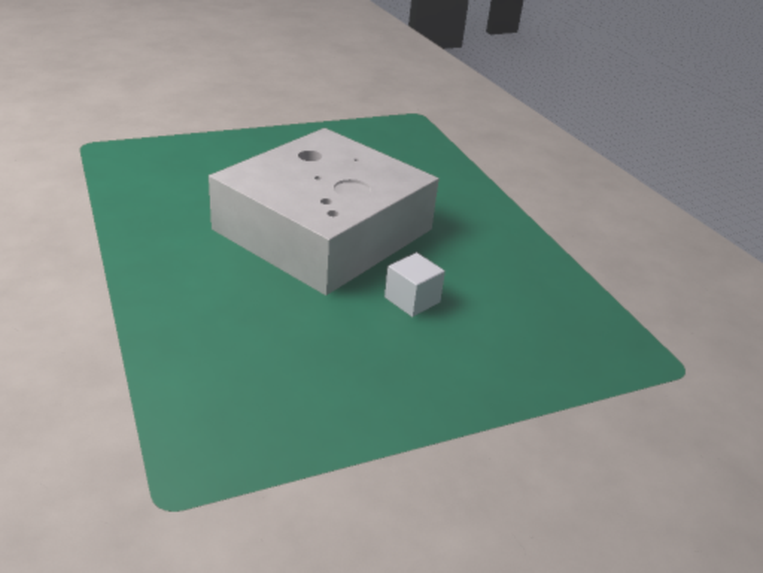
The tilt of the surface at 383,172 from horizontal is 0°.
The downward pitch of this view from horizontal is 36°.
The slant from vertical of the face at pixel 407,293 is 1°.
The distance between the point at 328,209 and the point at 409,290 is 4 in.
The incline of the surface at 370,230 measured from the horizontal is 90°.
